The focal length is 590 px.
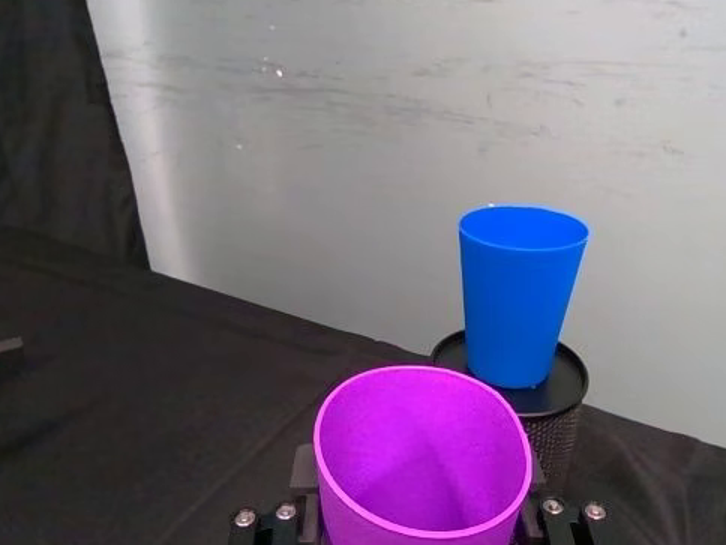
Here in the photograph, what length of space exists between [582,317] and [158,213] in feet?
2.40

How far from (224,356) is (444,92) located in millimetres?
412

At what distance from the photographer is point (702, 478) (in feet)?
1.22

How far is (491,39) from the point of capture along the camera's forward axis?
65.5 centimetres

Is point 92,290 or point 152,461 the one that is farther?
point 92,290

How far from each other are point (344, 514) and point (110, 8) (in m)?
1.00

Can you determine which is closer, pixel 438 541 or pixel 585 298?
pixel 438 541

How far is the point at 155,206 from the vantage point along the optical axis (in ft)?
3.43

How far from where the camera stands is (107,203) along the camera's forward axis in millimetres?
918

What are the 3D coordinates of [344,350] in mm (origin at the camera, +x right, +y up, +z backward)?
(-16, -67, -507)

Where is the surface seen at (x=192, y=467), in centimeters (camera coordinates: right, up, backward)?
(-11.2, -12.8, -38.8)

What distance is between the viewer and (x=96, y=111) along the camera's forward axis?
875 millimetres

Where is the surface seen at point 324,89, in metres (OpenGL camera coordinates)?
(-0.051, 0.244, -0.789)

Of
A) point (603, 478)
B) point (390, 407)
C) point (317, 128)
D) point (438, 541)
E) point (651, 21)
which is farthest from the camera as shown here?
point (317, 128)

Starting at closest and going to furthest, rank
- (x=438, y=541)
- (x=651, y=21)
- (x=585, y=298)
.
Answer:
(x=438, y=541), (x=651, y=21), (x=585, y=298)

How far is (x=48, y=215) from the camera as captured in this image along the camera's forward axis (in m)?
0.87

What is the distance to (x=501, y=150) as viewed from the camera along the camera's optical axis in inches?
27.40

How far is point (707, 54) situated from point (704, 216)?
16.1 cm

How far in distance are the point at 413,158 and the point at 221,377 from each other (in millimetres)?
406

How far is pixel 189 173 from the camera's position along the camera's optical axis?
97.5 cm

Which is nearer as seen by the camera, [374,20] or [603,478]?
[603,478]

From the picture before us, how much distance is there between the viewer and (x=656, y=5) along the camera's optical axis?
1.847 ft

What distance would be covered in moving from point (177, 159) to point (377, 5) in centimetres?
44.2
